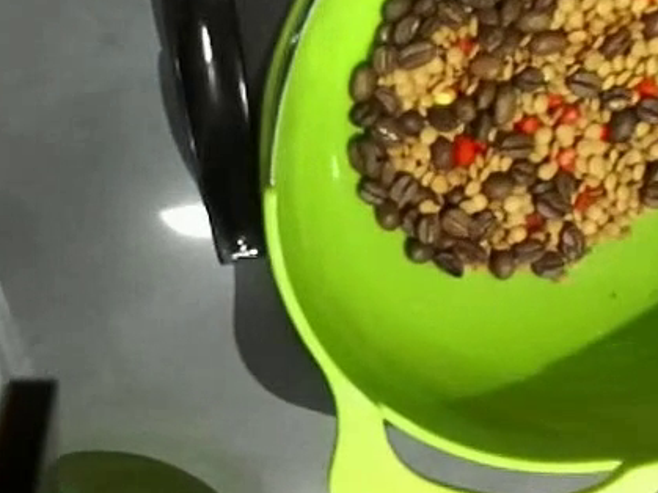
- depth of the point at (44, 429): 0.137 m
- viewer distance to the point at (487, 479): 0.382 m
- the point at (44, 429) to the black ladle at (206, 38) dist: 0.226 m
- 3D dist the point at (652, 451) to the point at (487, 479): 0.060 m
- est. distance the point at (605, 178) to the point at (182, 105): 0.138 m
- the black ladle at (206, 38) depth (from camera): 0.346 m
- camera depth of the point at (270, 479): 0.423 m
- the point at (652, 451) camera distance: 0.342 m
